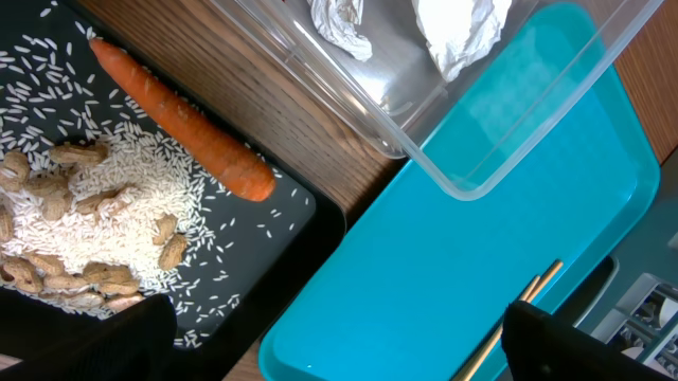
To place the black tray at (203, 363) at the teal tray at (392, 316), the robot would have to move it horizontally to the right in the image.
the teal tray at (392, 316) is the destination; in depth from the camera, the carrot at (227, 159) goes farther
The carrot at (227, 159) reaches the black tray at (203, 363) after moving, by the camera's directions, 4 centimetres to the left, 16 centimetres down and 6 centimetres forward.
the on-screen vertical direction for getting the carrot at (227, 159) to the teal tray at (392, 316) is down
